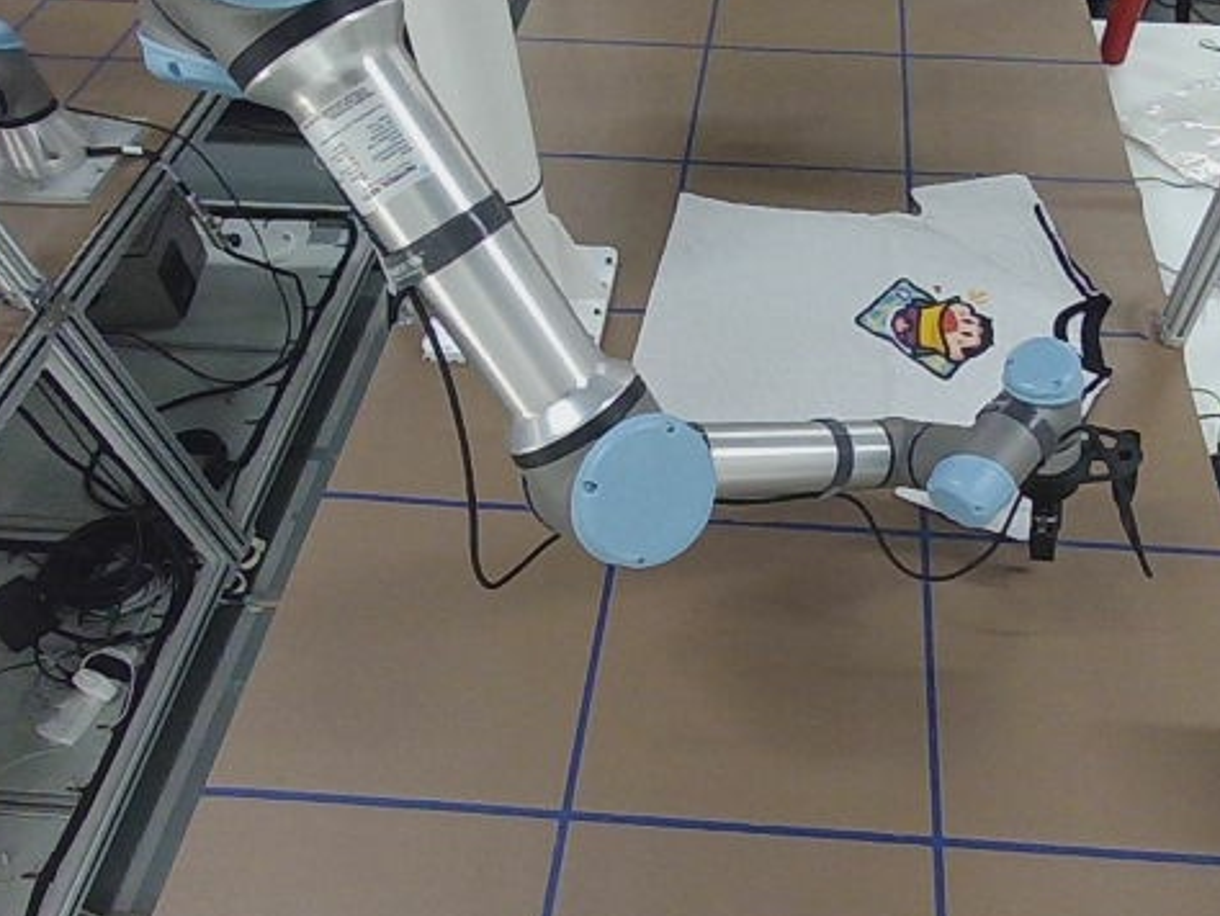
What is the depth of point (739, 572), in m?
1.20
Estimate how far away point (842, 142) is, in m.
1.76
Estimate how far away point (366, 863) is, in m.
0.99
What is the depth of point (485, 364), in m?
0.67
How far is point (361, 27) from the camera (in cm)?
56.0
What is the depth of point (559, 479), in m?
0.69
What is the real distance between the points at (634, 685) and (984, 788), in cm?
41.1
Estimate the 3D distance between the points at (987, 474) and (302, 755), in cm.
80.0
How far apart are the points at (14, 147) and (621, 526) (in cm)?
170.6
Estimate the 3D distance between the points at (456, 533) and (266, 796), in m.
0.38
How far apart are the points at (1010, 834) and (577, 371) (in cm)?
67.6
